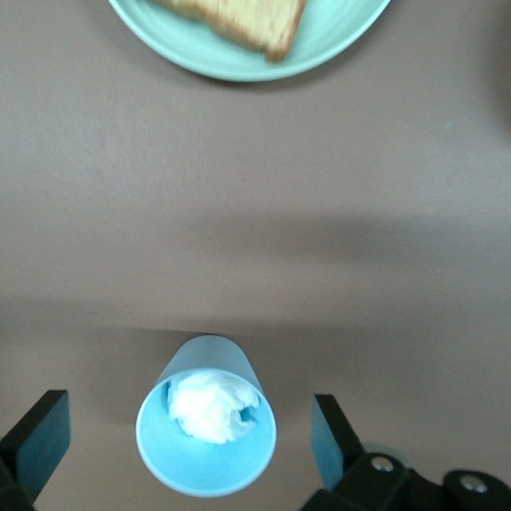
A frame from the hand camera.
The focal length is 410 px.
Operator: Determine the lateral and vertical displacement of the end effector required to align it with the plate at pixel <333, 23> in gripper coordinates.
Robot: Right by 84 millimeters / up by 203 millimeters
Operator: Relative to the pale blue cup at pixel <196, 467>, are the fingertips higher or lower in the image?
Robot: Higher
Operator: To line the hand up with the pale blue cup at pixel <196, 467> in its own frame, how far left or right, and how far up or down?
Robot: Left by 2 millimeters / down by 71 millimeters
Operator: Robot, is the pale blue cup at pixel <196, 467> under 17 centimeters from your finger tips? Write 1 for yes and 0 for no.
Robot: 1
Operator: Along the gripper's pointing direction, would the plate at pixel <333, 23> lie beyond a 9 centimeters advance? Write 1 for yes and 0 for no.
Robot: 1
